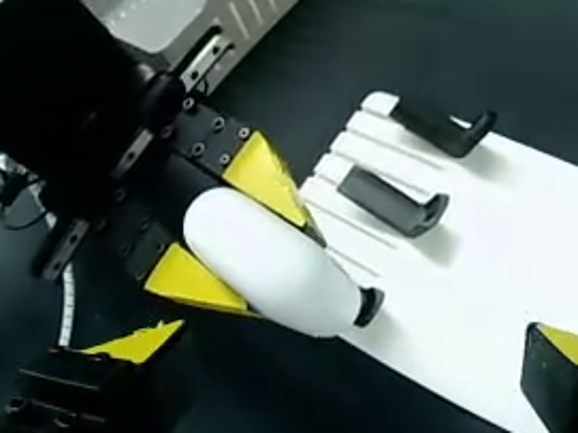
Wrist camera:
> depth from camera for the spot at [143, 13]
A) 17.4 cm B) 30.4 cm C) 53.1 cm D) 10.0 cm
C)
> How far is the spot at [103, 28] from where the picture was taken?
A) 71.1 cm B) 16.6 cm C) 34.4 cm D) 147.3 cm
B)
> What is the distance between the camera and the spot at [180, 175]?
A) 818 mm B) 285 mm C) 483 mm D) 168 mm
D)
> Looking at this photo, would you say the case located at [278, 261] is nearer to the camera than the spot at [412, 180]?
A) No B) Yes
B)
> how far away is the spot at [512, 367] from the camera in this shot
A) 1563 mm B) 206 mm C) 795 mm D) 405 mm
B)
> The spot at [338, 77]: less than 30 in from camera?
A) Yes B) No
A)
